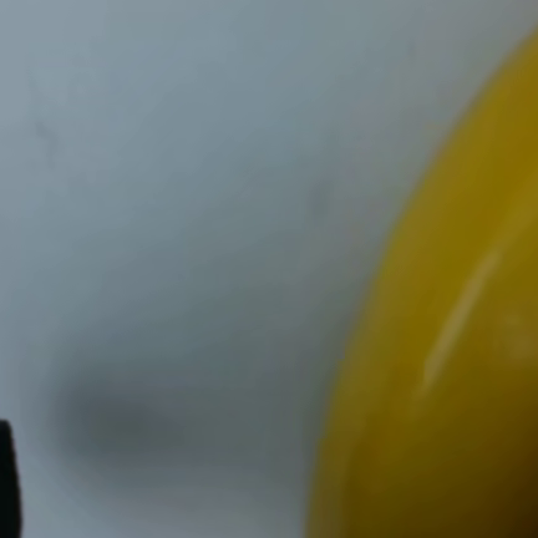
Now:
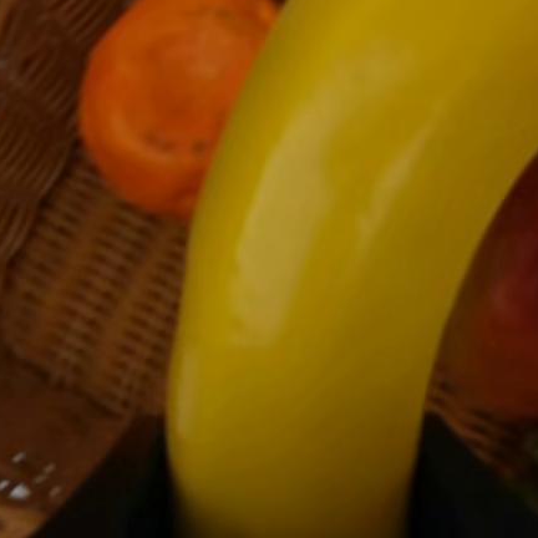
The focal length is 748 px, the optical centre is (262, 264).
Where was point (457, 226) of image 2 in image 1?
moved
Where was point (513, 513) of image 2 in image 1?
on the gripper
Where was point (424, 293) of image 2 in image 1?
moved
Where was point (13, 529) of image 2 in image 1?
out of view
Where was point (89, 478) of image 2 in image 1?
on the gripper
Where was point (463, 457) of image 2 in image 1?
on the gripper
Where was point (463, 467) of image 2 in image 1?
on the gripper
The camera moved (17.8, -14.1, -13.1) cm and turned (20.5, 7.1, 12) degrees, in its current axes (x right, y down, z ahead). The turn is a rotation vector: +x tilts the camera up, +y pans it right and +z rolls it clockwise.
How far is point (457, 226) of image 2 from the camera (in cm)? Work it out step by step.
Same point in image 1: it moved, so can't triangulate
Estimated depth ≈ 8.7 cm
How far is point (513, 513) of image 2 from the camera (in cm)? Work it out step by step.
Same point in image 1: it moves with the camera, so can't triangulate
Estimated depth ≈ 8.7 cm
